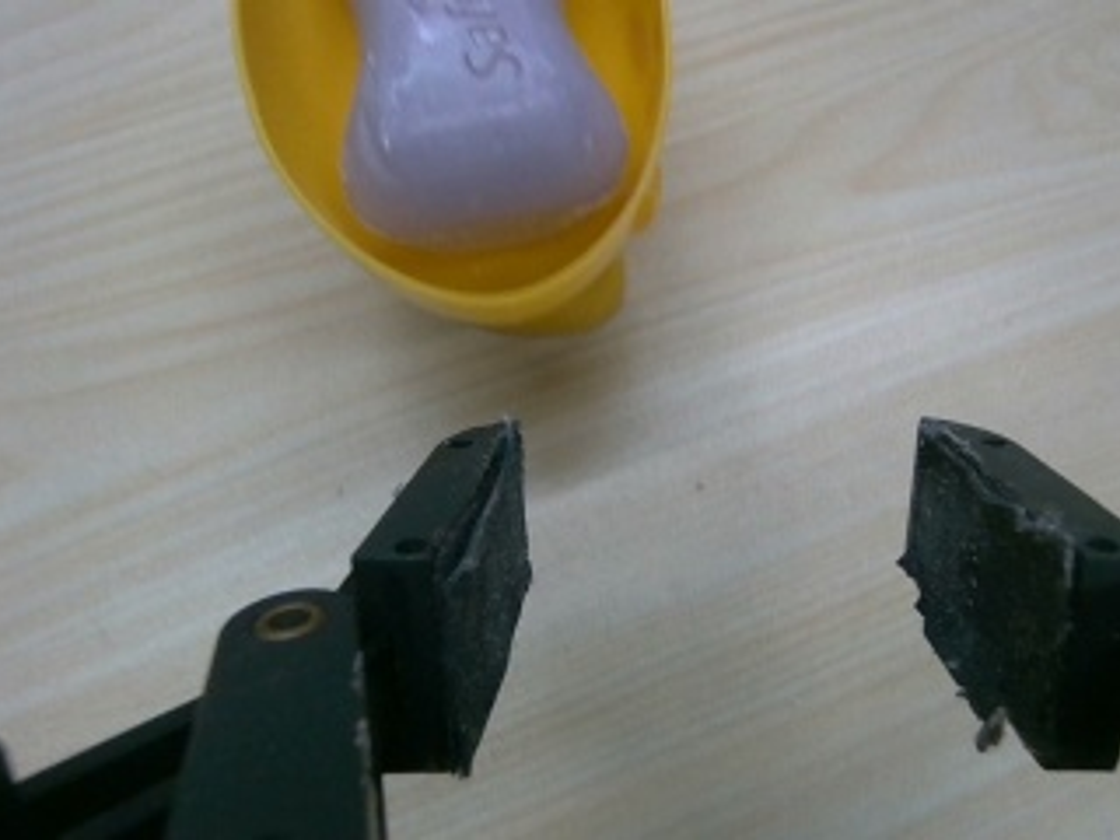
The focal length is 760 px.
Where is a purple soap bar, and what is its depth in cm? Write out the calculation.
Location: (484, 148)
Endpoints: (351, 124), (621, 124)
Apparent size = 621 − 351 = 270 px
Actual size ≈ 4.4 cm
Depth = focal length × actual size ÷ apparent size = 760 × 4.4 ÷ 270 = 12.4 cm
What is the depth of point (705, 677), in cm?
15.2
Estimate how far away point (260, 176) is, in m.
0.18
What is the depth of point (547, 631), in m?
0.15
